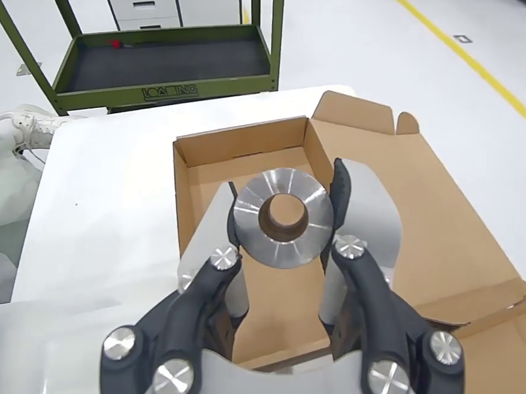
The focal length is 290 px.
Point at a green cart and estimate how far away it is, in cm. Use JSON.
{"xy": [139, 67], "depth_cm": 92.2}
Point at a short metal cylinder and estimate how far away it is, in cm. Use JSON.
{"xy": [278, 245], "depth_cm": 10.9}
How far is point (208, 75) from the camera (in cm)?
92.3
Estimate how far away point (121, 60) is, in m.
0.939
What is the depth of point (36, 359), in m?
0.312
